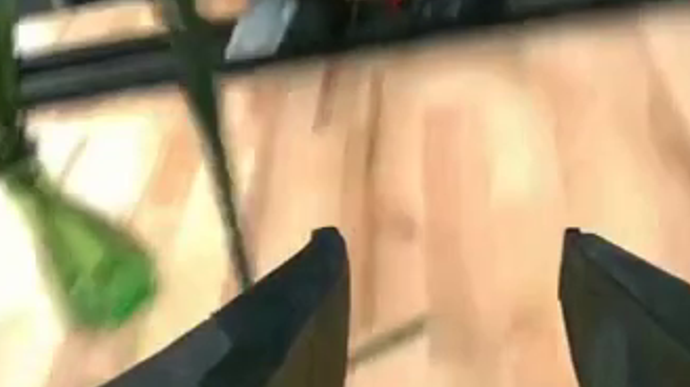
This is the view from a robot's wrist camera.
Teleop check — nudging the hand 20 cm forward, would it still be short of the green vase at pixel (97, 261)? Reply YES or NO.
YES.
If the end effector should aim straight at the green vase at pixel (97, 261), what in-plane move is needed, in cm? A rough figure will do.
left: 19; down: 16
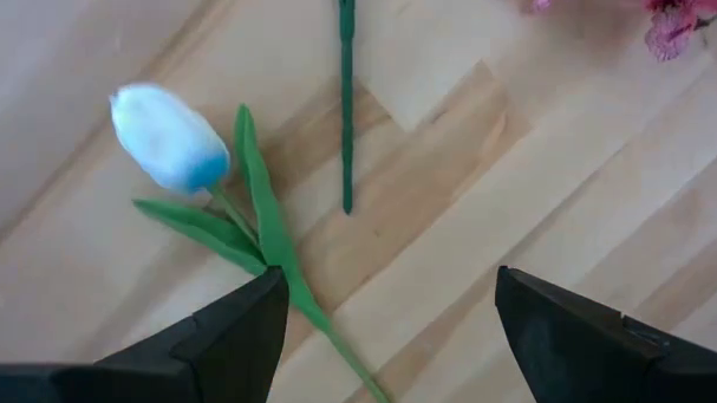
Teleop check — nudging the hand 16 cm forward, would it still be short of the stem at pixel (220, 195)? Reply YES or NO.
NO.
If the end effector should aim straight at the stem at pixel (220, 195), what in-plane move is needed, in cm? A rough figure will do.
left: 7; up: 1
